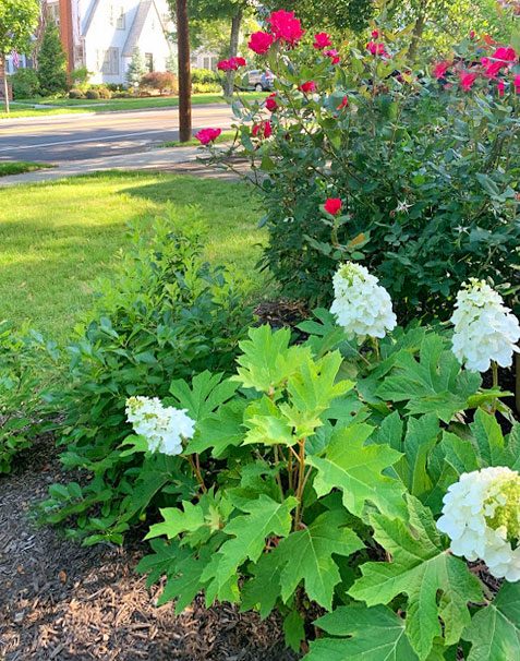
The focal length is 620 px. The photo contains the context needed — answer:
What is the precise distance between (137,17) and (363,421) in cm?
5072

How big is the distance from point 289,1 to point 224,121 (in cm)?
451

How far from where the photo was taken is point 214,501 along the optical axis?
5.01 feet

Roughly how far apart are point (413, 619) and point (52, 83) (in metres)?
38.6

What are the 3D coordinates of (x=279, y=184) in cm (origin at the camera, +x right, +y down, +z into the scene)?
(9, -70, 299)

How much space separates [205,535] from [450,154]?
77.9 inches

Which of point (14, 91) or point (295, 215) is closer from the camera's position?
point (295, 215)

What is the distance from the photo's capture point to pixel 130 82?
130 ft

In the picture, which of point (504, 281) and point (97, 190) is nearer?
point (504, 281)

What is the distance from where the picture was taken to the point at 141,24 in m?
45.2

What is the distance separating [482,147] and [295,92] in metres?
0.87

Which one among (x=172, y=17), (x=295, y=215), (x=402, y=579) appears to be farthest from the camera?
(x=172, y=17)

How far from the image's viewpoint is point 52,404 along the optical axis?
2322 mm

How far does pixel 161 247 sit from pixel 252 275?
1.99m

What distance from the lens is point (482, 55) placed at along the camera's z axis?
3564mm

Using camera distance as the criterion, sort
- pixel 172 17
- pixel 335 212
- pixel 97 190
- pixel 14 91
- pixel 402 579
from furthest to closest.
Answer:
1. pixel 172 17
2. pixel 14 91
3. pixel 97 190
4. pixel 335 212
5. pixel 402 579

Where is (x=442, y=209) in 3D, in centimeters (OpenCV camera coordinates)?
(83, -55, 280)

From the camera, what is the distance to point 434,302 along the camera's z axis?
2912 millimetres

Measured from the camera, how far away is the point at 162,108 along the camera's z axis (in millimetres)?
28625

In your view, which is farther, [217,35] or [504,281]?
[217,35]

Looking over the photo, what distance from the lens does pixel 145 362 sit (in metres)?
2.21

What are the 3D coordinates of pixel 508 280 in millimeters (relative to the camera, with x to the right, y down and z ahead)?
(1139, -227, 2836)

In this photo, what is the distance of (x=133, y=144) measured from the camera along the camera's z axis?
15203 millimetres
